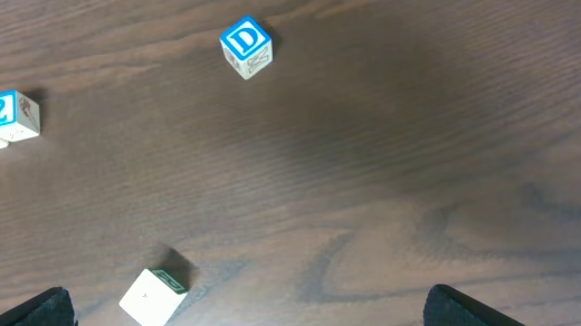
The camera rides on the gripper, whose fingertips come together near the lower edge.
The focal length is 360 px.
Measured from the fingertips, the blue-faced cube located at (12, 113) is 279 mm away.
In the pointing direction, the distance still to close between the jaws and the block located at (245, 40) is 224 mm.
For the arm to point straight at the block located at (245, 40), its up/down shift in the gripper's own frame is 55 mm up.
